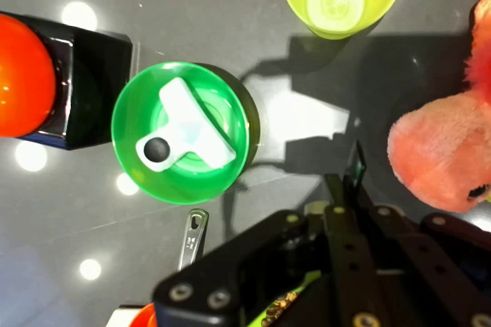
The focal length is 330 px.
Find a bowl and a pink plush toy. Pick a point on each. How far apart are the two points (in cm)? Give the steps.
Bowl: at (187, 184), depth: about 31.8 cm
Pink plush toy: at (450, 165), depth: about 23.5 cm
Offset in the image plane: about 21.0 cm
Depth offset = 31.8 - 23.5 = 8.3 cm
Total distance = sqrt(offset in the image plane^2 + depth offset^2) = sqrt(21.0^2 + 8.3^2) = 22.6 cm
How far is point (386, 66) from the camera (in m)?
0.29
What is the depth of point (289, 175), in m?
0.33
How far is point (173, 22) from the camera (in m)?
0.31
